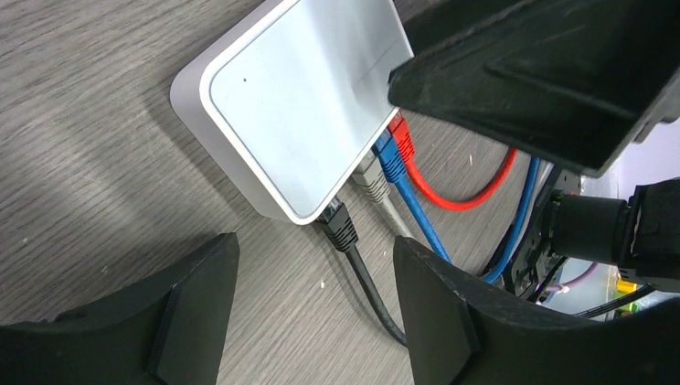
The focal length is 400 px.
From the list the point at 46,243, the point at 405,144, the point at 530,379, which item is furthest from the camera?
the point at 405,144

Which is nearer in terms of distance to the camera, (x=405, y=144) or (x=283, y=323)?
(x=283, y=323)

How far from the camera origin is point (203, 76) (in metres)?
0.115

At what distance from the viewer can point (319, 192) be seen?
154mm

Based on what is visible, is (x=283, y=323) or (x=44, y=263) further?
(x=283, y=323)

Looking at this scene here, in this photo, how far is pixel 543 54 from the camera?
13.1cm

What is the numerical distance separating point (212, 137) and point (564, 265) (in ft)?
1.471

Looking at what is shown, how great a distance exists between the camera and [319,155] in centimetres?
15.2

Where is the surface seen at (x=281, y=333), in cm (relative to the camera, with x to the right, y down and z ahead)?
(-2.7, 6.4, 17.8)

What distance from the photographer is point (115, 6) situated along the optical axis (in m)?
0.116

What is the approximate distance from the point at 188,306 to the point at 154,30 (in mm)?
90

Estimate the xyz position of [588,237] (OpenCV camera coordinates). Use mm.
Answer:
(227, 41, 369)

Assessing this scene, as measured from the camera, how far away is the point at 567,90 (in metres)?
0.134

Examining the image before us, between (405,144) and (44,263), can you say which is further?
(405,144)

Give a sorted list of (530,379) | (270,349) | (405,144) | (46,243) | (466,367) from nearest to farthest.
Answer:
(530,379), (466,367), (46,243), (270,349), (405,144)

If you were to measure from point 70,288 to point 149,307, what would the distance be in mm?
58

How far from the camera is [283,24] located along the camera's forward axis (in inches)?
5.29

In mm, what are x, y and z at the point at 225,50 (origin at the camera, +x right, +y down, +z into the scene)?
(-35, -44, 120)

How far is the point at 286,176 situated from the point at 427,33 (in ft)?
0.362

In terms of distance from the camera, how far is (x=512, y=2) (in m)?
0.185

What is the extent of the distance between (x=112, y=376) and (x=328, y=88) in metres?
0.120

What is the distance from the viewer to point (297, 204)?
0.146m
